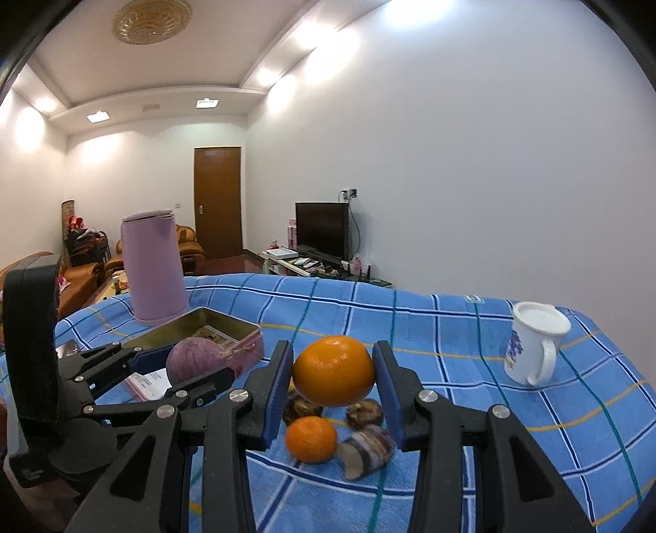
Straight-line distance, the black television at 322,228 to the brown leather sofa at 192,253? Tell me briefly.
Around 213.5 cm, point to point.
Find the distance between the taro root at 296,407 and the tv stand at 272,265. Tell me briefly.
Around 250.8 cm.
